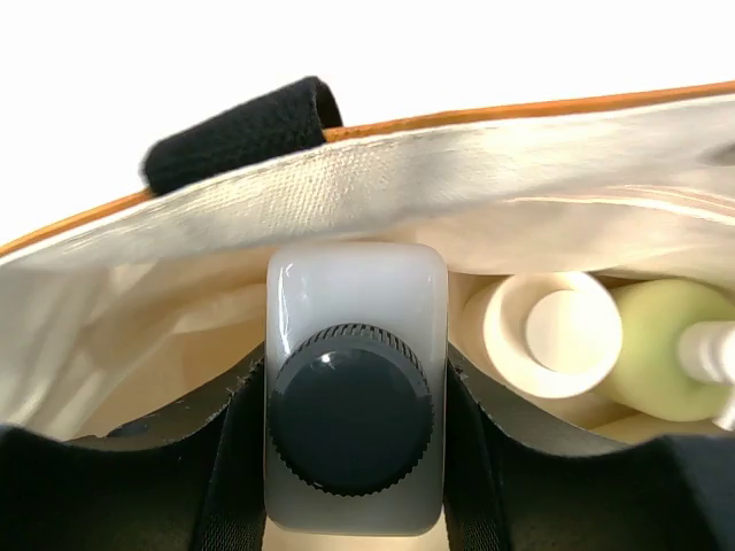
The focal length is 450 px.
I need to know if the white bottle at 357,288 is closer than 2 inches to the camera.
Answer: No.
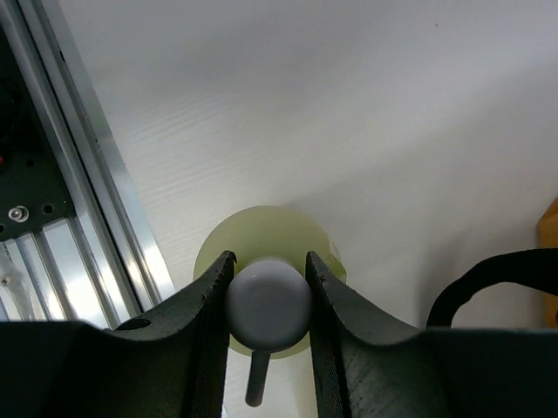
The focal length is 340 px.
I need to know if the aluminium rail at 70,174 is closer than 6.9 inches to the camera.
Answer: No.
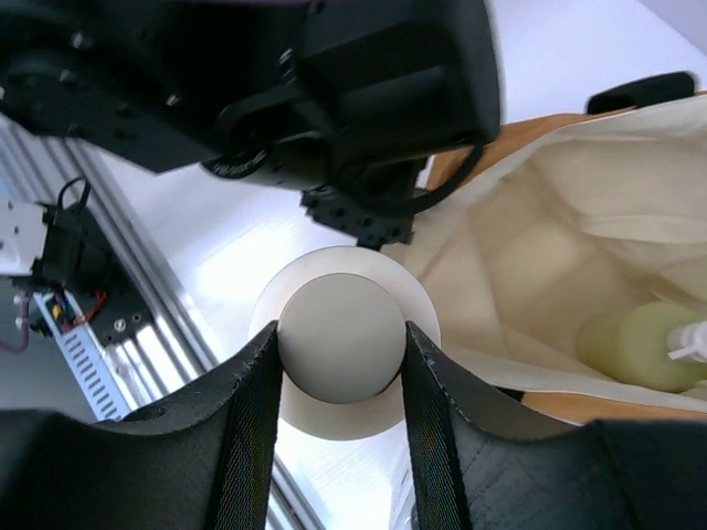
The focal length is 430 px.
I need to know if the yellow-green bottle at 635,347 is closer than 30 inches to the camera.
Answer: Yes.
